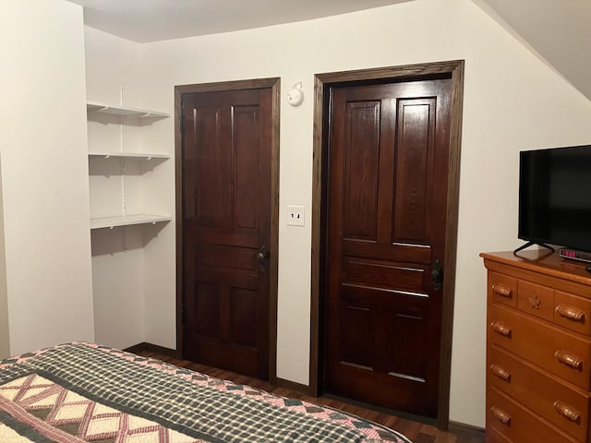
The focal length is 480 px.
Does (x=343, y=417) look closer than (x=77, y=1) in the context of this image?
Yes

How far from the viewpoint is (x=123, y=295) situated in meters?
3.76

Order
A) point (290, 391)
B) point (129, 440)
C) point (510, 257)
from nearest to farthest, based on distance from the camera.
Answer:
point (129, 440)
point (510, 257)
point (290, 391)

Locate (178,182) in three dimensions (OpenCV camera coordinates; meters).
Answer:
(-0.90, -0.30, 3.67)

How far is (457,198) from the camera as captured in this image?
2.68m

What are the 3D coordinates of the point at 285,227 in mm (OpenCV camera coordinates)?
(-66, 41, 3250)

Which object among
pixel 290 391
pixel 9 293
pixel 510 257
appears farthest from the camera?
pixel 290 391

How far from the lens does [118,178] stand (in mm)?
3643

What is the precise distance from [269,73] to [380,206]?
1178 millimetres

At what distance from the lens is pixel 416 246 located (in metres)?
2.90

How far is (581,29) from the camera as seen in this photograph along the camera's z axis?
1791 millimetres

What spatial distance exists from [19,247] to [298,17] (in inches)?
84.4

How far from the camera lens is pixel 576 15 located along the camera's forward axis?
1.73 meters

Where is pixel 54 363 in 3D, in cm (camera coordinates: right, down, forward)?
(-94, 55, 187)

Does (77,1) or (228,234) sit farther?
(228,234)

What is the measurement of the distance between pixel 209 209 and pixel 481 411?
2244 mm

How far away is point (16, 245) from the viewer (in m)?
2.64

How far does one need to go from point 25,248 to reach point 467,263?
249 cm

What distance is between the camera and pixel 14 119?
259cm

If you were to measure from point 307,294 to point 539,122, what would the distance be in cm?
172

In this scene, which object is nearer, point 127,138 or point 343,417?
point 343,417

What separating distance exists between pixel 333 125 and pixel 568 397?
2.00 m

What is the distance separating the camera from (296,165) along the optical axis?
3.17 m
